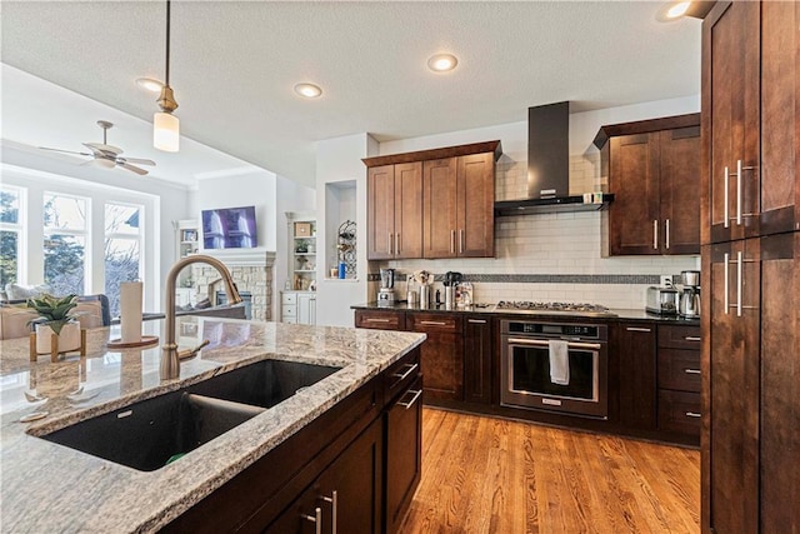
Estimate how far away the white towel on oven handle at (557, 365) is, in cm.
276.6
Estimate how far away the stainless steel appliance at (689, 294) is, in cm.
265.7
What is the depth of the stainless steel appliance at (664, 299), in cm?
282.2
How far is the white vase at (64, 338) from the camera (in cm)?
140.5
